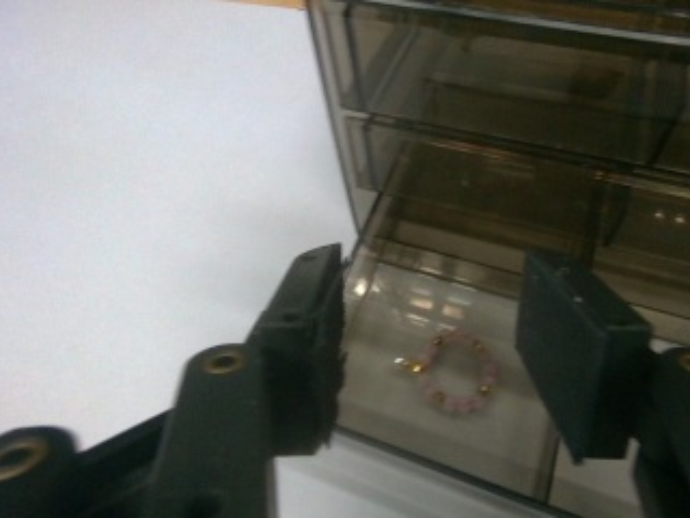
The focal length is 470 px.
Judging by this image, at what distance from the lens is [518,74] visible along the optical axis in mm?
100

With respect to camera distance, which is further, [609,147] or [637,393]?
[609,147]

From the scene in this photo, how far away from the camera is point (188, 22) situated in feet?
0.972

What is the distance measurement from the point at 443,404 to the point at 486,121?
0.091 m

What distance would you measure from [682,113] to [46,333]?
0.220 meters

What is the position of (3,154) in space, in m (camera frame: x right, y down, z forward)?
(-0.174, -0.054, 0.255)

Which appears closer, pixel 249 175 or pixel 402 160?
pixel 402 160

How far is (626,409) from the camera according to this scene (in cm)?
6.7

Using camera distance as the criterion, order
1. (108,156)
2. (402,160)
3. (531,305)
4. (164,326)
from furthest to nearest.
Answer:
(108,156) > (164,326) > (402,160) > (531,305)

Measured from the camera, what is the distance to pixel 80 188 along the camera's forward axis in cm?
23.3

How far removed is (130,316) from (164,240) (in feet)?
0.116

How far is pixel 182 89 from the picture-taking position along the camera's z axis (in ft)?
0.860

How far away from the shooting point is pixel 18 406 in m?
0.178

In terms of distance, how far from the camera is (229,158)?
22.8 centimetres

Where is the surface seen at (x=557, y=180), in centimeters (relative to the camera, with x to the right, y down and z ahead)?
(5.6, -2.1, 11.8)

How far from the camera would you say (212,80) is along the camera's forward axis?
0.859ft

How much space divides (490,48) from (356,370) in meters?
0.110

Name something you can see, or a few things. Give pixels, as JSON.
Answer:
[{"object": "pink bracelet", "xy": [451, 374]}]
